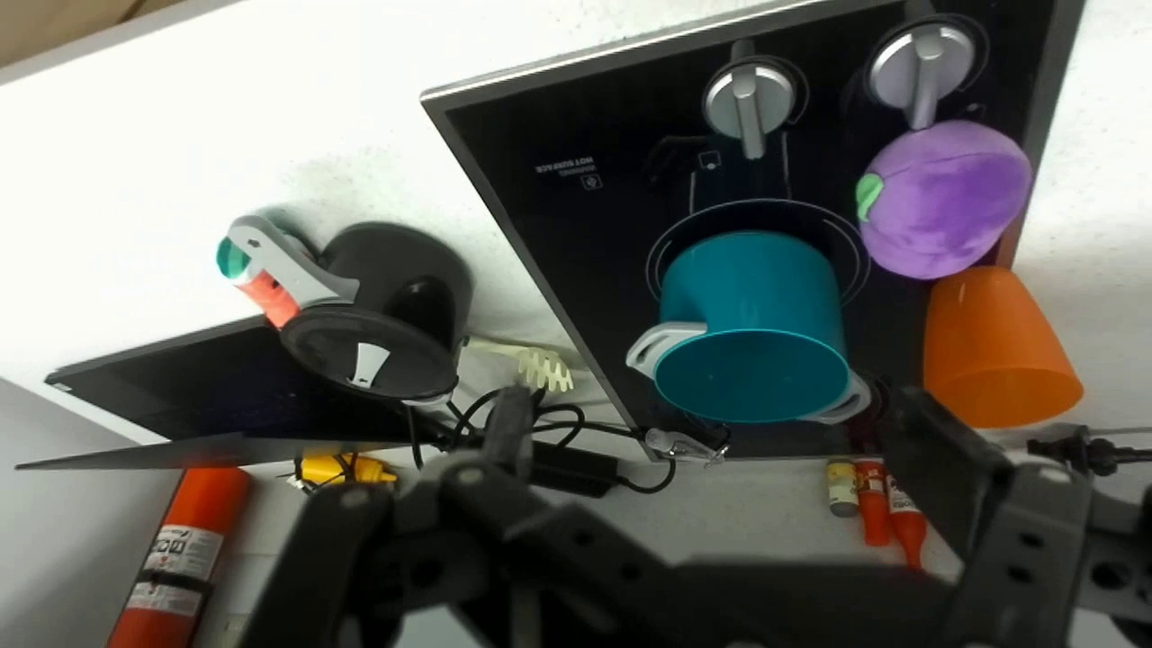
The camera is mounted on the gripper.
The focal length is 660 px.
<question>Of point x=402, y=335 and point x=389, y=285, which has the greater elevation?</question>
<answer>It's point x=402, y=335.</answer>
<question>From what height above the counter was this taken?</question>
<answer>The camera is at 28.7 cm.</answer>
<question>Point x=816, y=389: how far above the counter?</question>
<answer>It's 7.9 cm up.</answer>
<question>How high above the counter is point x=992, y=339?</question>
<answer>It's 6.5 cm up.</answer>
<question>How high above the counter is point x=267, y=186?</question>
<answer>It's 0.0 cm up.</answer>
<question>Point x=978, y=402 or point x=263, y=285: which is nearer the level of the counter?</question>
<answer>It's point x=263, y=285.</answer>
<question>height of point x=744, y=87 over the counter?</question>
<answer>It's 1.9 cm up.</answer>
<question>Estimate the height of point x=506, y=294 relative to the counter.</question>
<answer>It's 0.0 cm up.</answer>
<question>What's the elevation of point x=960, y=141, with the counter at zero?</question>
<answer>Its height is 4.6 cm.</answer>
